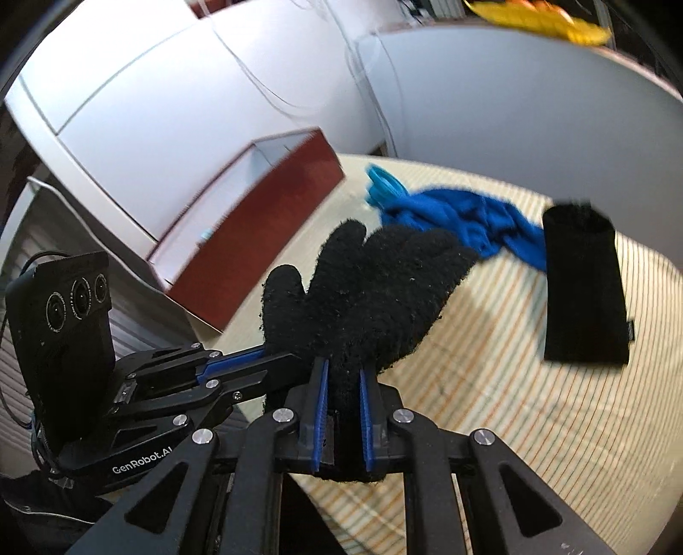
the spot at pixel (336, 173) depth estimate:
38.0 centimetres
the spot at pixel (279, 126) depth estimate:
44.6 centimetres
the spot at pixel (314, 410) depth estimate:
8.0 centimetres
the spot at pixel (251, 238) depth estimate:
31.0 centimetres
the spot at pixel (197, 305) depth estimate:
28.0 centimetres
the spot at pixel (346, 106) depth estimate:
52.4 centimetres
